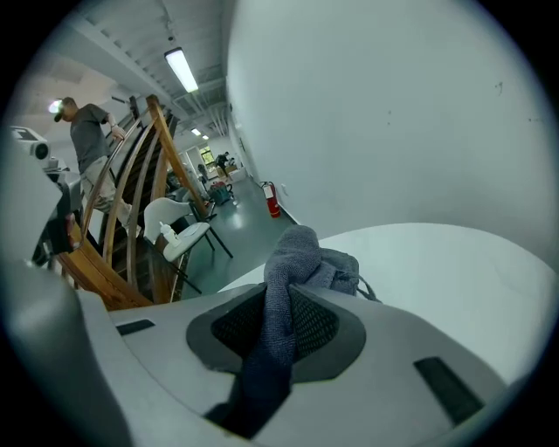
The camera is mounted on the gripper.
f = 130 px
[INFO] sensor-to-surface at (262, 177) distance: 2.1 m
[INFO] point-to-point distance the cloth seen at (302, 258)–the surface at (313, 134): 0.6 m
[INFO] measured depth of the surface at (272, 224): 1.6 m
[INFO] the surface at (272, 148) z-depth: 1.1 m
